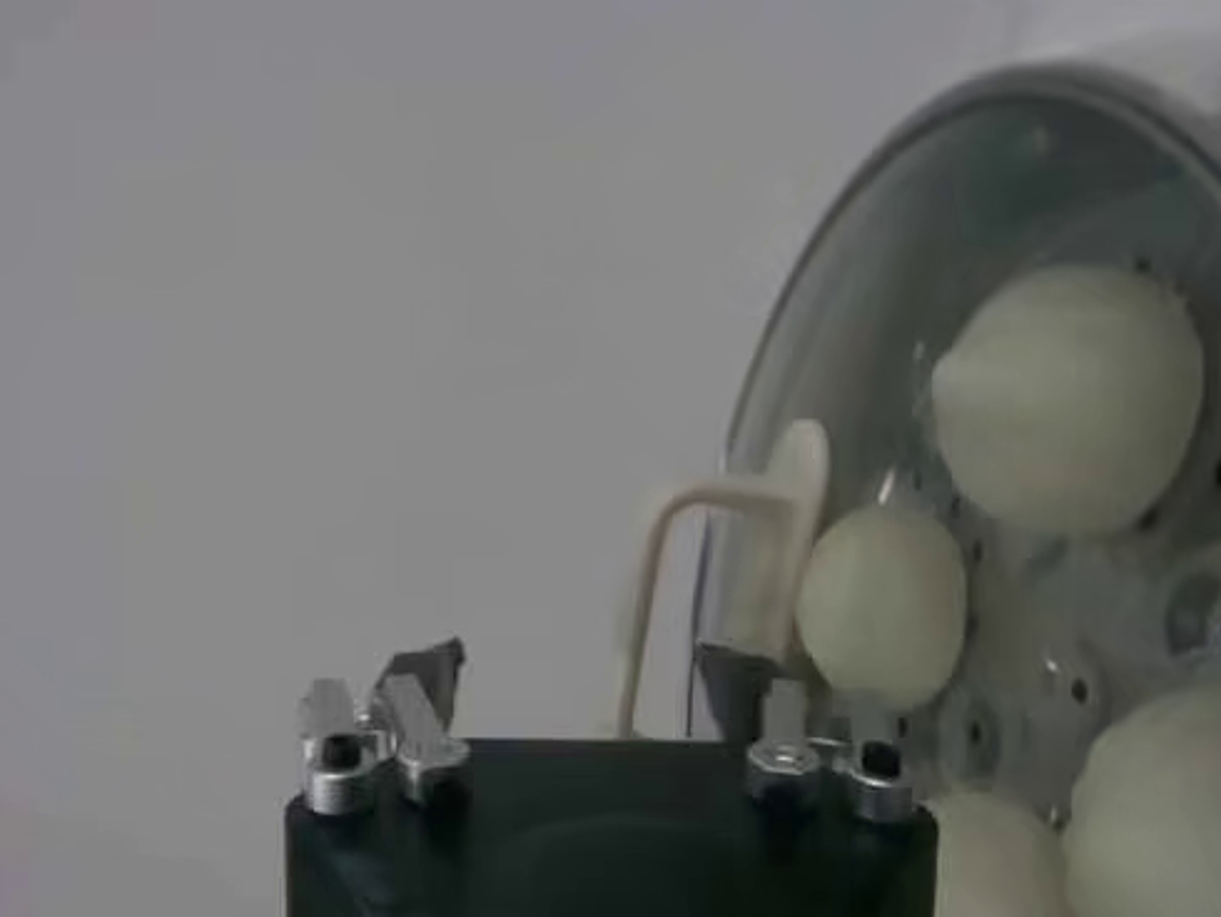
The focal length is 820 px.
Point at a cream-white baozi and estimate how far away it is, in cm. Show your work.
Location: (1092, 459)
Edge pixels: (1067, 267), (1067, 534)
Size in the image = 534 - 267 = 267 px
Real size ≈ 7.9 cm
Distance = focal length · real size / size in the image = 820 · 7.9 / 267 = 24.3 cm
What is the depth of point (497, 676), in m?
0.543
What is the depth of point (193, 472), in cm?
48.7
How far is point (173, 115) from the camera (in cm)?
44.9
